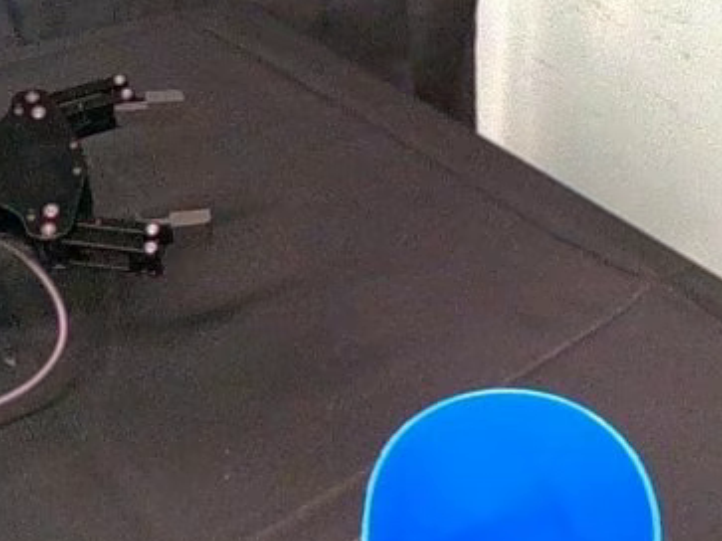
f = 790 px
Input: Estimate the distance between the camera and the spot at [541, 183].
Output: 22.0 in
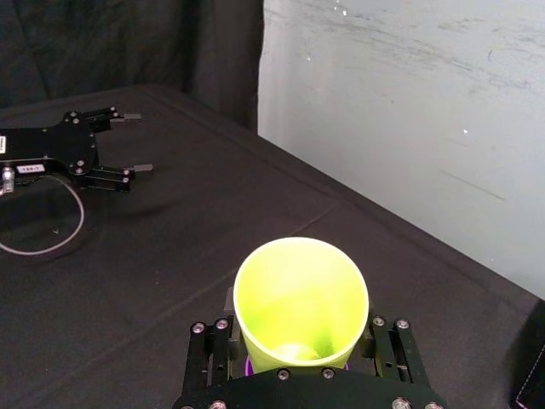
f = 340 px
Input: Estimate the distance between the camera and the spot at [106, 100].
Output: 27.8 in
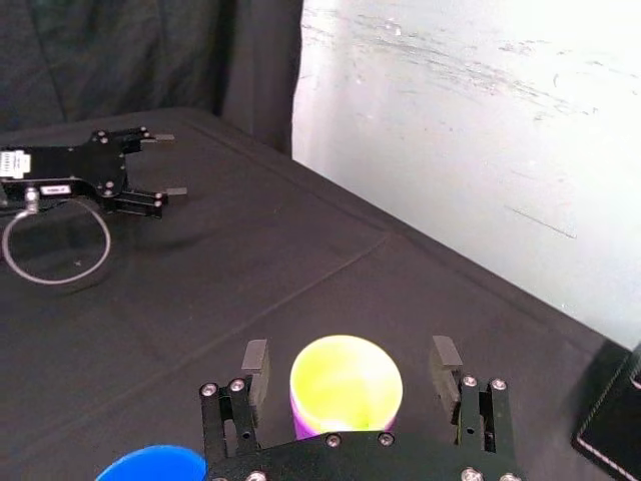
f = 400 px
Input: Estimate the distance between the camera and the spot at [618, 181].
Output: 22.0 in
